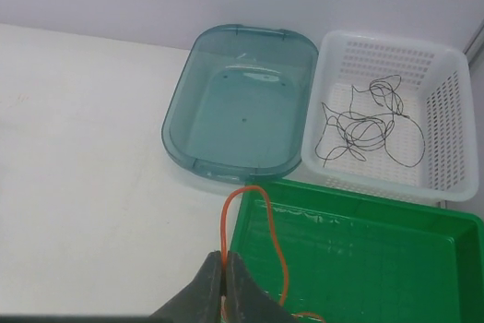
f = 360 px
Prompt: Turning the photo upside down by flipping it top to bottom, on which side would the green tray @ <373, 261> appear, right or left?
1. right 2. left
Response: 1.

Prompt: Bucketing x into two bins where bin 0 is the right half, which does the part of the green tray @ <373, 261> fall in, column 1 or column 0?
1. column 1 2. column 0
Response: 2.

